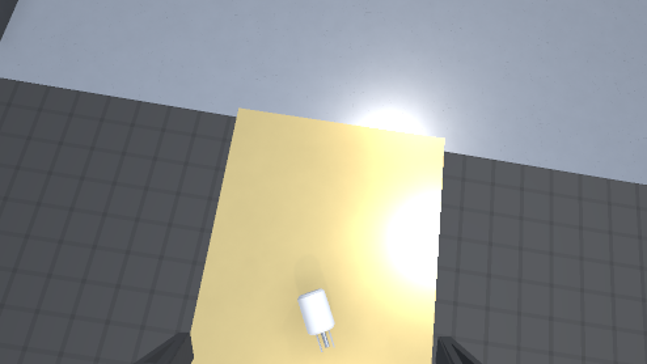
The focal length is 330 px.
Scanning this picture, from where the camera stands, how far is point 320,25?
1.28 metres

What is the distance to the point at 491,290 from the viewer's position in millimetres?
360

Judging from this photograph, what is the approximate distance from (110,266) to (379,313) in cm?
29.1

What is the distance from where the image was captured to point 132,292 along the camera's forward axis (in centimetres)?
34.8

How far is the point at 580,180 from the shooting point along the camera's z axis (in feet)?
1.31

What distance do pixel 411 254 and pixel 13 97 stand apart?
49.7 cm

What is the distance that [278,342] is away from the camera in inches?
13.30

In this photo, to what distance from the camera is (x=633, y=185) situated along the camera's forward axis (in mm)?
400

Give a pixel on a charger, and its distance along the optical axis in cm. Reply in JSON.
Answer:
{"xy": [317, 314], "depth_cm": 31.5}

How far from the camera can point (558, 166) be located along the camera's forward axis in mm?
1156

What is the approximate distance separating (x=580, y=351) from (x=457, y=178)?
0.23m

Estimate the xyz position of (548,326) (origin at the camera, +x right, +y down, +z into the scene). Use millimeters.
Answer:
(249, 160, 350)

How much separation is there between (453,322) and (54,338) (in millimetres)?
414

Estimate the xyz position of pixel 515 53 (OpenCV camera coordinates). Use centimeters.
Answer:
(73.6, -48.6, 128.0)

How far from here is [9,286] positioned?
0.35 m
